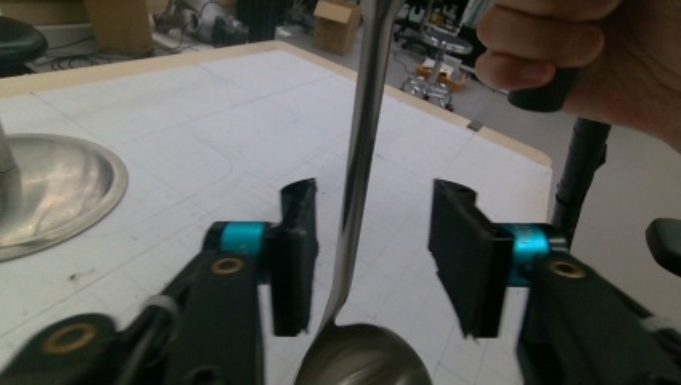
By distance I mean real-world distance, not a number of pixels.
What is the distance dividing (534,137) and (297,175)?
2.613m

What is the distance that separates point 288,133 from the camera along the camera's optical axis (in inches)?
16.15

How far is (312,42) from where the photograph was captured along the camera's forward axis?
10.219ft

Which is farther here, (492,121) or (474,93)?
(474,93)

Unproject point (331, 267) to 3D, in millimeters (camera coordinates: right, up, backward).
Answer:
(-7, -56, -264)

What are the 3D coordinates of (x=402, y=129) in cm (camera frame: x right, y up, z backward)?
(8.7, 8.9, -49.1)

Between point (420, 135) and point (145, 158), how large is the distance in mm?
339

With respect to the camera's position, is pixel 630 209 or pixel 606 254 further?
pixel 630 209

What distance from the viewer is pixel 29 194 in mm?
244

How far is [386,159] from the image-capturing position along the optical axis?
41.2 centimetres

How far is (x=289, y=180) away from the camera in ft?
1.107

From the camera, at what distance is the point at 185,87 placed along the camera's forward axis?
17.53 inches

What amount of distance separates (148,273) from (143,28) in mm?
2310

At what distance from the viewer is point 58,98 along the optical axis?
0.361 meters

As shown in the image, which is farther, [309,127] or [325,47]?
[325,47]

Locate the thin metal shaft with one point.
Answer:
(362,161)

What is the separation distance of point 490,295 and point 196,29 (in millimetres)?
2682

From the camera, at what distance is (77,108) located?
13.95 inches
